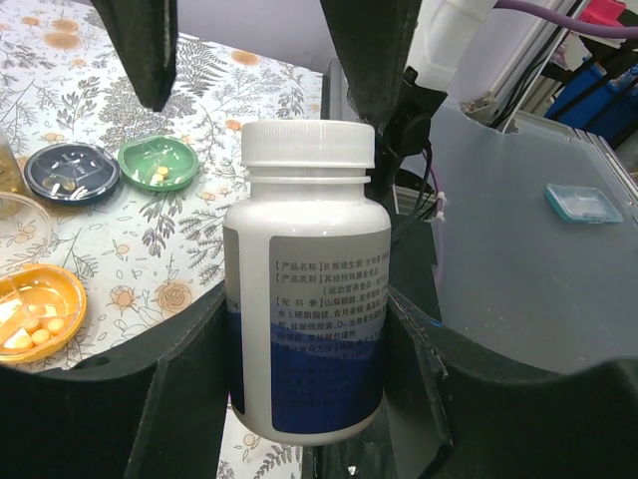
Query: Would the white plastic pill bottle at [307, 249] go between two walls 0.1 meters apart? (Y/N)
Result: Y.
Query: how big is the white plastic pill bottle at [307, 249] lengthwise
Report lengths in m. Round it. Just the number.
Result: 0.09
